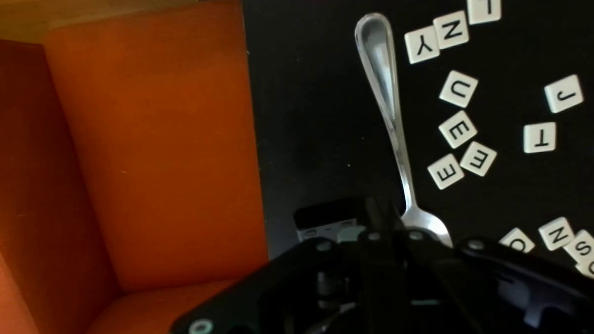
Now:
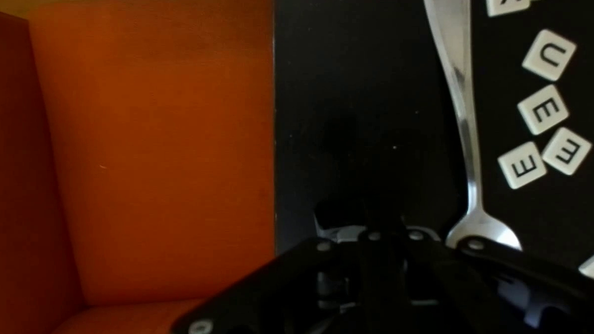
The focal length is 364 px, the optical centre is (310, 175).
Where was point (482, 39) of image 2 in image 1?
[406, 81]
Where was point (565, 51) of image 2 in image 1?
[470, 86]
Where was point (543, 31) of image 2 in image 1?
[451, 71]
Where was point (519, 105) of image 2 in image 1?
[439, 127]
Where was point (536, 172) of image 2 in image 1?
[456, 176]
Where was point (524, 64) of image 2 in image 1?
[440, 97]
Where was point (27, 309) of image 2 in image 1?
[74, 299]
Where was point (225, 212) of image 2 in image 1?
[234, 203]
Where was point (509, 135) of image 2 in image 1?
[433, 150]
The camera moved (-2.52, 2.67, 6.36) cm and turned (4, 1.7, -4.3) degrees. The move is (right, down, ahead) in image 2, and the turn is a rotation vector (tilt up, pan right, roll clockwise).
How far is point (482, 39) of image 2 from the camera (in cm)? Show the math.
In image 1: (406, 81)
Lens distortion: small
Corrected for the turn = (406, 81) rotated by (-4, -1.7, 4.3) degrees = (399, 115)
Shift in x = 399 − 482 = -83 px
Pixels from centre = 399 − 310 = 89 px
Depth = (focal length × move right − pixels from centre × move ahead) ÷ shift = (364 × (-2.52) − 89 × 6.36) ÷ (-83) = (-917.28 − 566.04) ÷ (-83) = -1483.32 ÷ (-83) = 17.9 cm
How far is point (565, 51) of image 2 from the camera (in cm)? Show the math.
In image 1: (470, 86)
Lens distortion: small
Corrected for the turn = (470, 86) rotated by (-4, -1.7, 4.3) degrees = (460, 125)
Shift in x = 460 − 565 = -105 px
Pixels from centre = 460 − 310 = 150 px
Depth = (focal length × move right − pixels from centre × move ahead) ÷ shift = (364 × (-2.52) − 150 × 6.36) ÷ (-105) = (-917.28 − 954) ÷ (-105) = -1871.28 ÷ (-105) = 17.8 cm
